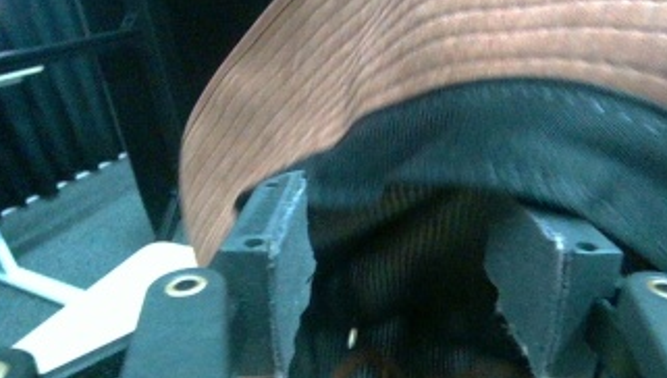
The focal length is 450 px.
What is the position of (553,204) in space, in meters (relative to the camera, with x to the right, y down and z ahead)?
(0.042, 0.003, 0.083)

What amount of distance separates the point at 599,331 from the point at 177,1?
1.412 metres

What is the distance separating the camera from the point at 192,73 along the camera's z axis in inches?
55.53

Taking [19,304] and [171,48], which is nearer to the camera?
[171,48]

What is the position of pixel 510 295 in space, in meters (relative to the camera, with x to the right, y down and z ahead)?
(0.036, 0.022, 0.090)

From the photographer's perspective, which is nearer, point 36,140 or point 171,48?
point 171,48

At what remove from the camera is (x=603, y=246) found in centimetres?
7.1

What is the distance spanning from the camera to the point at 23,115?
2.024 meters

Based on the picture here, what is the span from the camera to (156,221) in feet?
5.161

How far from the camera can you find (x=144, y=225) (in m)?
1.928

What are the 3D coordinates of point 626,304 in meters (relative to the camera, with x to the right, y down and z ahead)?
(0.044, 0.017, 0.064)

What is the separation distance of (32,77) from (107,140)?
462 mm

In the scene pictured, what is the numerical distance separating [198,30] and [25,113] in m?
1.175

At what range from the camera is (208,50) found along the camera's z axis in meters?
1.385

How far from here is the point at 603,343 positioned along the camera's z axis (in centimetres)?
6.9

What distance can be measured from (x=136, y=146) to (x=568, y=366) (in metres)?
1.529

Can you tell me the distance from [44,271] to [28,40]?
3.496ft

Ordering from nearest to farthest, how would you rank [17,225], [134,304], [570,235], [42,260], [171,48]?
1. [570,235]
2. [134,304]
3. [171,48]
4. [42,260]
5. [17,225]

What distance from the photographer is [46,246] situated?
184.8 cm

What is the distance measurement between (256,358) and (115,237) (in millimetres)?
1981

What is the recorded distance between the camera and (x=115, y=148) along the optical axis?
8.008 ft

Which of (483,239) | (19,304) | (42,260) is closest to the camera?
(483,239)
